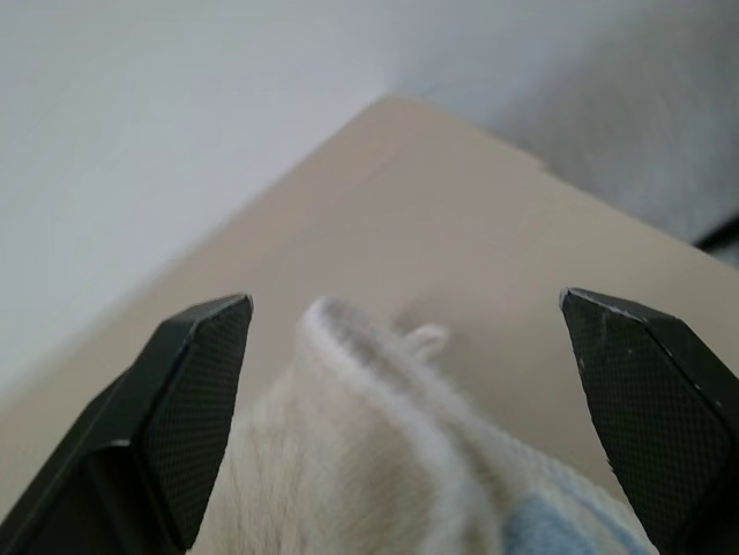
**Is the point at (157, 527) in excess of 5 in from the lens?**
No

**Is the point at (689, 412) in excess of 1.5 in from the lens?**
Yes

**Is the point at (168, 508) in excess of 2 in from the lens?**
Yes

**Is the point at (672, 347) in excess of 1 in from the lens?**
Yes

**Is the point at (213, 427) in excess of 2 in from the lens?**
Yes

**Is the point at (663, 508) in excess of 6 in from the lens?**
No

